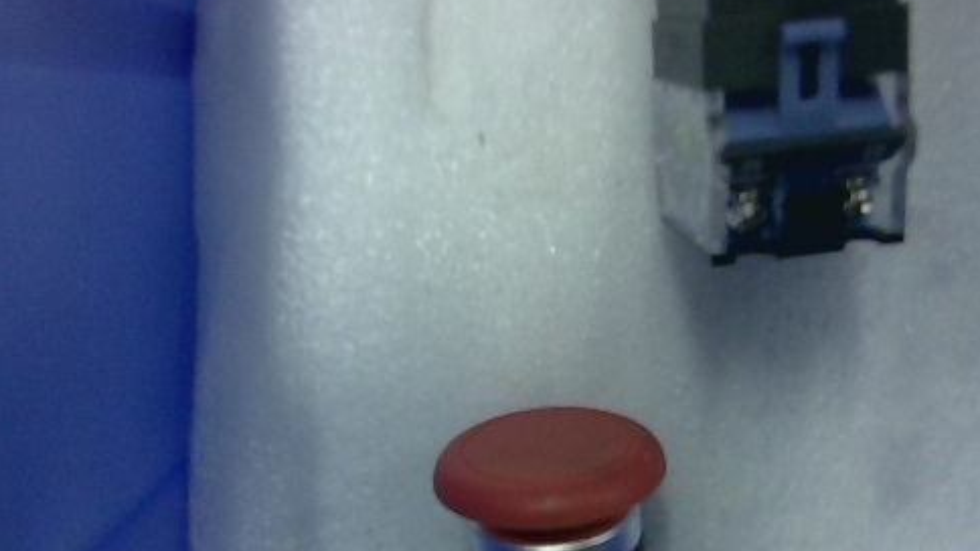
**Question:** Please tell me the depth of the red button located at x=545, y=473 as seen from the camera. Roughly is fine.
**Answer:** 149 millimetres

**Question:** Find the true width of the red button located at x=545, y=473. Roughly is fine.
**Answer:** 37 millimetres

